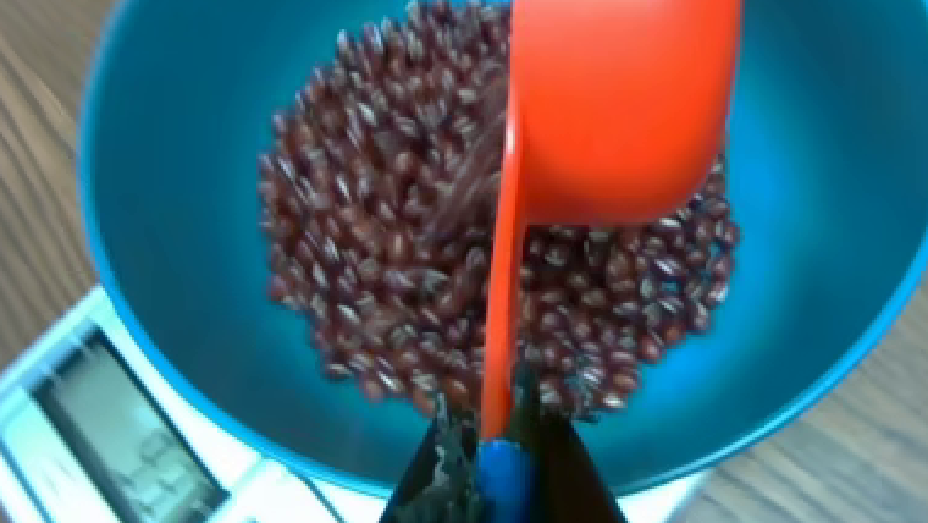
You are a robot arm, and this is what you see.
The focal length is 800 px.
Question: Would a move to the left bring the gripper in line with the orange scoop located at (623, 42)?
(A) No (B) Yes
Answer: (A) No

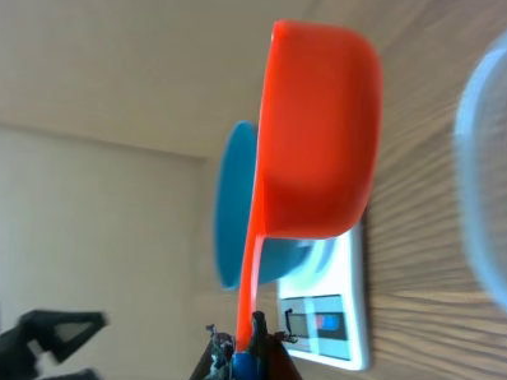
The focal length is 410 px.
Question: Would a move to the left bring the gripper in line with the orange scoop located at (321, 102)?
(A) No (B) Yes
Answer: (A) No

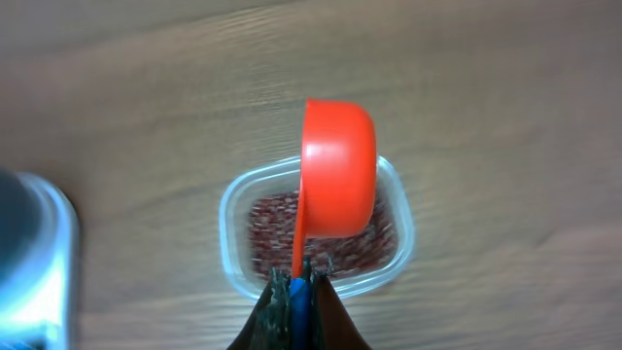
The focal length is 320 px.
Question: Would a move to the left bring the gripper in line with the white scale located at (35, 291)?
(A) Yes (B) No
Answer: (A) Yes

